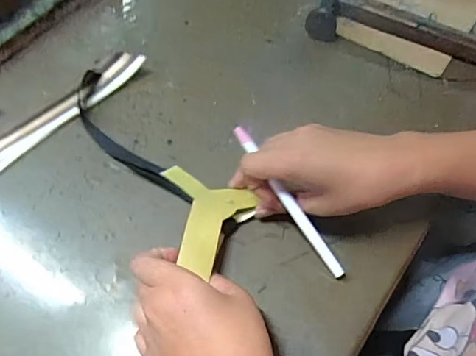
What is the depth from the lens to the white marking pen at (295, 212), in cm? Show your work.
Edges: (236, 127), (342, 279)
True span across the line of sight ≈ 14.4 cm
Apparent span = sqrt((342 - 236)^2 + (279 - 127)^2) = 185 px
Focal length ≈ 440 px
Depth = focal length * true span / apparent span = 440 * 14.4 / 185 = 34.2 cm
